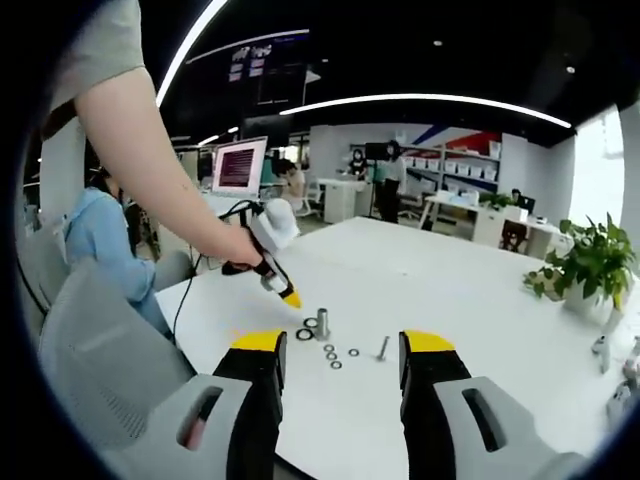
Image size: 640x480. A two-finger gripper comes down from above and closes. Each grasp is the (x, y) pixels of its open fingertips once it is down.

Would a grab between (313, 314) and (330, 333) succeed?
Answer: Yes

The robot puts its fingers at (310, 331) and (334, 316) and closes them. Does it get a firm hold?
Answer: Yes

